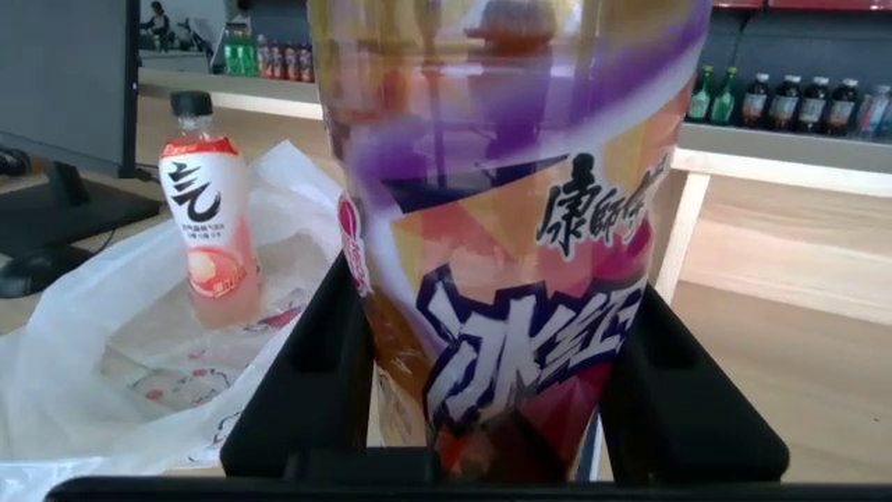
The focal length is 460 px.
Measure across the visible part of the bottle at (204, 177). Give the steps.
Physical size ≈ 19.9 cm
Endpoints: (182, 92), (242, 322)
Size in the image = √((242 - 182)² + (322 - 92)²) = 238 px
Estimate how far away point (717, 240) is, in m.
0.483
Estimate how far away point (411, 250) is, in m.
0.070
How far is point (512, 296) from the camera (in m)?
0.070
